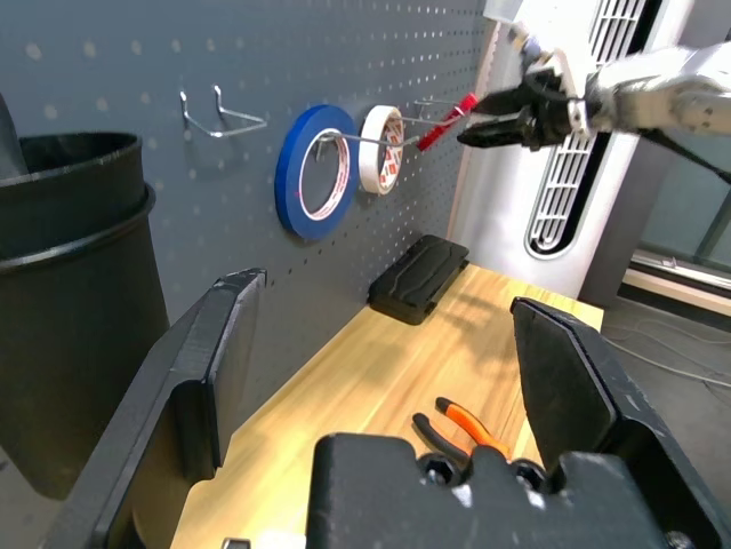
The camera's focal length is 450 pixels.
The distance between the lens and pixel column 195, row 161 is 28.8 cm.
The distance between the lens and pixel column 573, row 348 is 9.4 cm.
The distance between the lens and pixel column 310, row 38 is 34.8 cm.
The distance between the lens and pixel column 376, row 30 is 43.2 cm.
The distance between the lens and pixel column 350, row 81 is 41.7 cm.
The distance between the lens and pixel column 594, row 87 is 42.0 cm.
